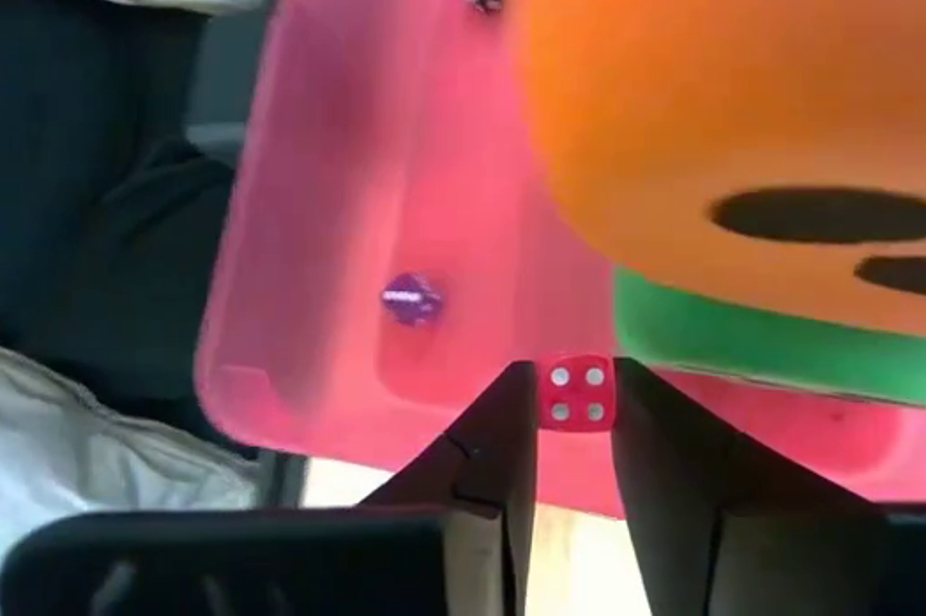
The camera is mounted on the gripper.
The tiny purple die at 410,299 is the target; the vertical direction the small red die at 576,396 needs to travel in the image is up.
Pushing the tiny purple die at 410,299 to the small red die at 576,396 moves it, in depth from the camera, closer
Since the tiny purple die at 410,299 won't move, the small red die at 576,396 must go to the left in the image to meet it.
